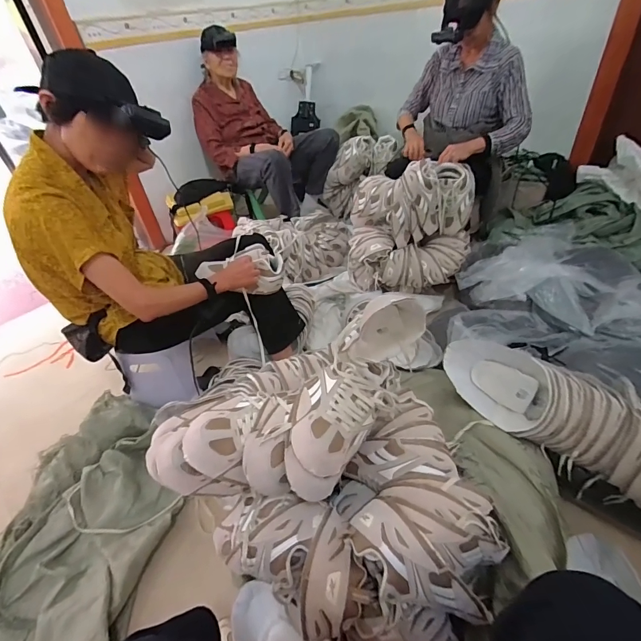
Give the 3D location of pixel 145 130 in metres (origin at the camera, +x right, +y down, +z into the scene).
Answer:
(-0.345, -0.376, 0.713)

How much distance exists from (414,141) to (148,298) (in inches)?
43.70

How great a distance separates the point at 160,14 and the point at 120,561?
2024 mm

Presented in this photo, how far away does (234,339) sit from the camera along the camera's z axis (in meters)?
1.130

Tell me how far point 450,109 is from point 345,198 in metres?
0.641

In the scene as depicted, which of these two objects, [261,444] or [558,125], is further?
[558,125]

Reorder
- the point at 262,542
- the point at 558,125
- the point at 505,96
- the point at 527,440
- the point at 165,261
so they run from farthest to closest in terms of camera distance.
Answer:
the point at 558,125 → the point at 505,96 → the point at 165,261 → the point at 527,440 → the point at 262,542

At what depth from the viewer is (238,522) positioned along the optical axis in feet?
2.112

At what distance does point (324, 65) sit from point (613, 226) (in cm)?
166.7

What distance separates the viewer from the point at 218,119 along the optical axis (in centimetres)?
173.5

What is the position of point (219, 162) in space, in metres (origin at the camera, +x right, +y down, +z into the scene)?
(-0.487, -0.765, 1.746)

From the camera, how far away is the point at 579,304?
3.577ft

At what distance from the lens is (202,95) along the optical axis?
169.0cm

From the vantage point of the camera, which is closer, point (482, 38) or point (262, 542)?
point (262, 542)

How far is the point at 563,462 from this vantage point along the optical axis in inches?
29.91

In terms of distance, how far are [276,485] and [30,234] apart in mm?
690

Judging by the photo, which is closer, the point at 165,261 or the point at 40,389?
the point at 165,261

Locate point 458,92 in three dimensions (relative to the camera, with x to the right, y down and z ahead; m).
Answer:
(0.493, -0.815, 1.290)

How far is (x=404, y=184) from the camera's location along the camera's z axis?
45.79 inches

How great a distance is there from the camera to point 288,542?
55.3cm

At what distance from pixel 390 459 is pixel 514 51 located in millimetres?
1309

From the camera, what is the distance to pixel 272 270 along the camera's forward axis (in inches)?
39.66

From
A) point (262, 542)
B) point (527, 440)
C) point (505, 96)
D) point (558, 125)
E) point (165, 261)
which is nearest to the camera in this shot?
point (262, 542)
